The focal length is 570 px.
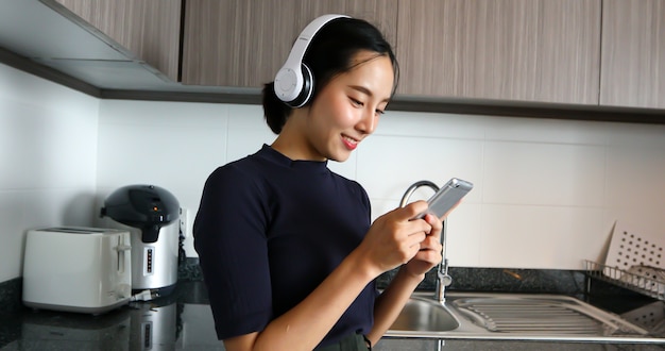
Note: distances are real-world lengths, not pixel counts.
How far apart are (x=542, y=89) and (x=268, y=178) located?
0.99m

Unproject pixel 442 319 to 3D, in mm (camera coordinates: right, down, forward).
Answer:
(308, 404, 1591)

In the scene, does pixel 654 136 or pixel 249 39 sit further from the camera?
pixel 654 136

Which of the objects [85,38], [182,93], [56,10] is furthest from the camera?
[182,93]

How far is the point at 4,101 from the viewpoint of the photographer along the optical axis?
4.26 ft

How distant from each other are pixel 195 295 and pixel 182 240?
0.21 metres

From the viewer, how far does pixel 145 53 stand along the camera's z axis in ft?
4.13

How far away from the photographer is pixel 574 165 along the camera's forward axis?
183 centimetres

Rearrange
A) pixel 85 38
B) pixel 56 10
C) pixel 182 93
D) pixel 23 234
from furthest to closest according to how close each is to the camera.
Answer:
pixel 182 93 → pixel 23 234 → pixel 85 38 → pixel 56 10

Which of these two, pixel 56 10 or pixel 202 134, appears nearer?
pixel 56 10

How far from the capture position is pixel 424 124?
1.80m

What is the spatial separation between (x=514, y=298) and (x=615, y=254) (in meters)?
0.37

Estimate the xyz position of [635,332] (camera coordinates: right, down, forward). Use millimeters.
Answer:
(736, 380, 1377)

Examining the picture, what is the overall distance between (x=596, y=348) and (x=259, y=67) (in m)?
1.04

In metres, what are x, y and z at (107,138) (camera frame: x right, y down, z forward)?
(-0.70, -0.11, 1.77)

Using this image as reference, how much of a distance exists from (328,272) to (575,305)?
3.77 feet

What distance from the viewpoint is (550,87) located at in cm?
151

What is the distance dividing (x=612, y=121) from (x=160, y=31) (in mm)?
1396

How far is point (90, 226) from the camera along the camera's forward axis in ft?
5.77

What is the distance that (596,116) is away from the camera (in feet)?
5.85

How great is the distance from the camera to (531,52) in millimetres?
1503

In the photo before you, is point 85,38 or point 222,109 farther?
point 222,109

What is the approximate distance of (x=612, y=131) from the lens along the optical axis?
1.83 m
